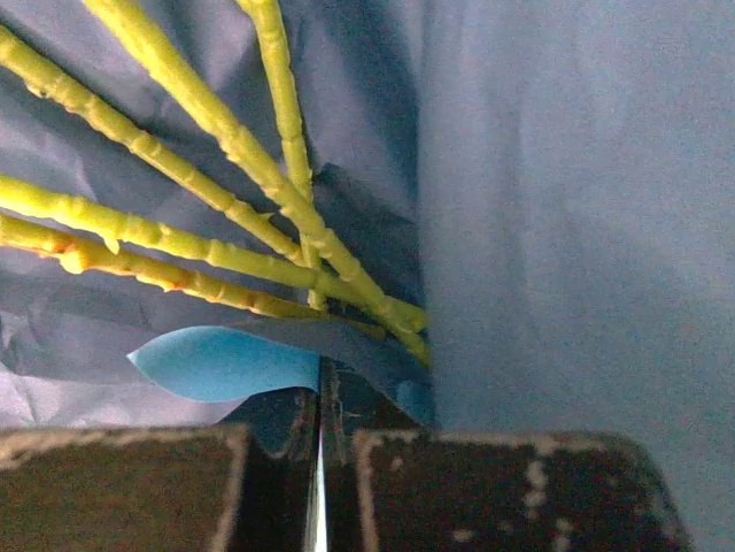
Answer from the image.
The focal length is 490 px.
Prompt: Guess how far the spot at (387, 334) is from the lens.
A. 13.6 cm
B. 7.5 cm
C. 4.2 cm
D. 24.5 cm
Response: A. 13.6 cm

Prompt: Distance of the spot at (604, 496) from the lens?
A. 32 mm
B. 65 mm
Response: A. 32 mm

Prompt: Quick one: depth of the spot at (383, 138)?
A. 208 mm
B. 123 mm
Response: B. 123 mm

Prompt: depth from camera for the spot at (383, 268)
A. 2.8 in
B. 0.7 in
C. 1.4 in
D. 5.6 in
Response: D. 5.6 in

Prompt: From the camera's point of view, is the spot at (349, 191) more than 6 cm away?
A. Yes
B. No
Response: A. Yes

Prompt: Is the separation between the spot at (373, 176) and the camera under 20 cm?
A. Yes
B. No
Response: A. Yes

